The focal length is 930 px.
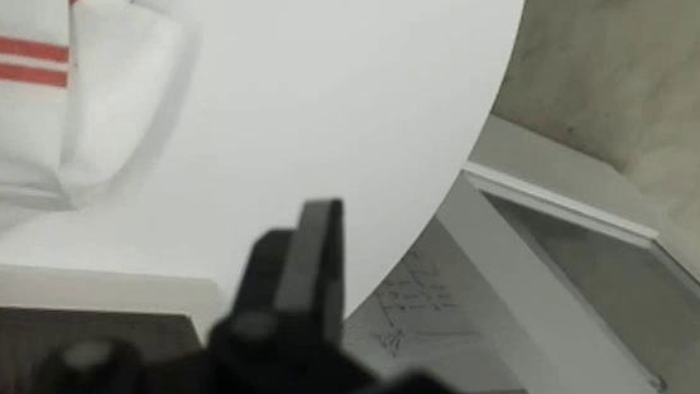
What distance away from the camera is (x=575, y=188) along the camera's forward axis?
167.4 cm

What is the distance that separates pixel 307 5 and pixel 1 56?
23.3cm

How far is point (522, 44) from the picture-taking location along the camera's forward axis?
69.10 inches

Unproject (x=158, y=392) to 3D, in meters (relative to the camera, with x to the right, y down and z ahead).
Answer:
(-0.022, 0.023, 0.113)

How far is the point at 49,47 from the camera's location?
0.537 meters

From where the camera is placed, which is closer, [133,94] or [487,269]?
[133,94]

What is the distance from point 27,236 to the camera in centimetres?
72.1

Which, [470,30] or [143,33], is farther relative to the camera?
[470,30]

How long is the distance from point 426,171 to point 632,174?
140.1cm

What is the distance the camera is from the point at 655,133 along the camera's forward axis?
206.2 cm

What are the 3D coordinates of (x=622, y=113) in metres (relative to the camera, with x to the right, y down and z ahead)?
(0.595, -0.184, 1.978)

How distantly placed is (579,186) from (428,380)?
5.450ft

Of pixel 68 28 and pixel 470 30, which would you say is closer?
pixel 68 28

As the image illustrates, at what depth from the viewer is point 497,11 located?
2.466ft

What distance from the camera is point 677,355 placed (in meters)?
1.447

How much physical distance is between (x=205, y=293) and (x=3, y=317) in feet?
0.559

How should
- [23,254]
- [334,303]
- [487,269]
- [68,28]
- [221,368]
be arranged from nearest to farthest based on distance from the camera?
[221,368] < [334,303] < [68,28] < [23,254] < [487,269]

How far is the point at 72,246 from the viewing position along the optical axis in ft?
2.437

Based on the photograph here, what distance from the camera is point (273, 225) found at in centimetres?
81.3

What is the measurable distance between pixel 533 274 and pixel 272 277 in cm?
101.0

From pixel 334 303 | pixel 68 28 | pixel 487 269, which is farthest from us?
pixel 487 269

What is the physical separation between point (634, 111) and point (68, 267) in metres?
1.521

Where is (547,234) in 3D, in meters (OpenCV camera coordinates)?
(0.329, 0.061, 1.527)
